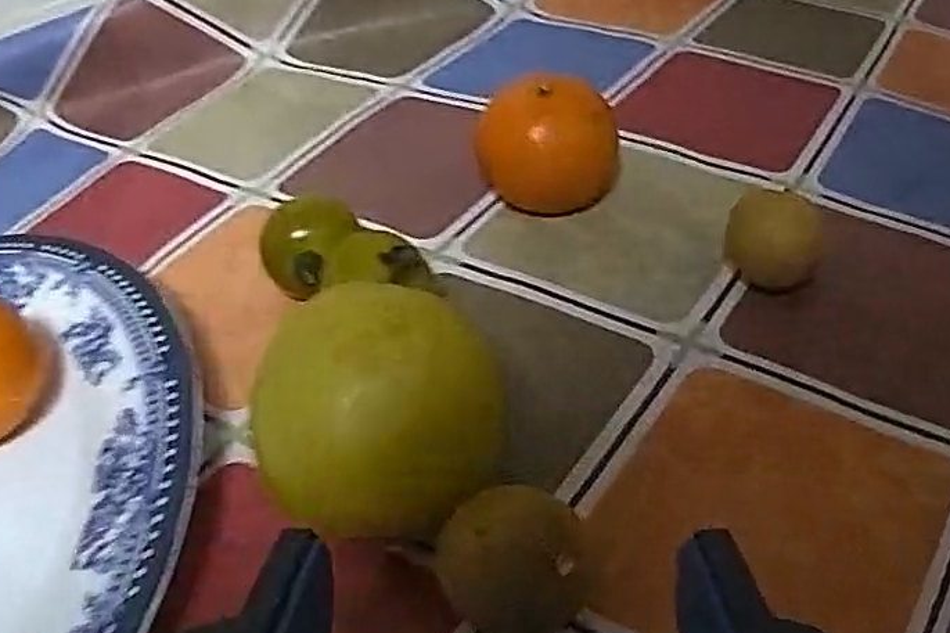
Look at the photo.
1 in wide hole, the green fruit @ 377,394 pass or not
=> No
